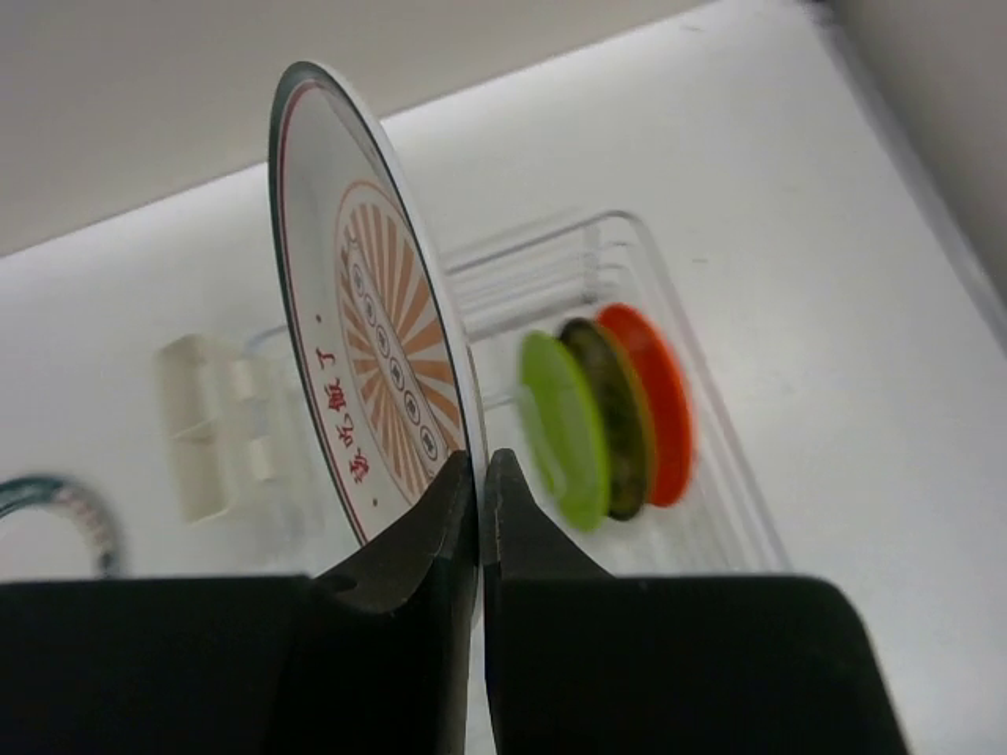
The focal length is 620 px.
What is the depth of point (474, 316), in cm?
55.5
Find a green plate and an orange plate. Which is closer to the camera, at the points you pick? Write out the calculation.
Green plate: pixel (560, 417), depth ≈ 43.5 cm
Orange plate: pixel (652, 357), depth ≈ 39.1 cm
Comparison: 39.1 < 43.5
Closer: orange plate
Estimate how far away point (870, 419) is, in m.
0.500
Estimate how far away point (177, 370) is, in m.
0.425
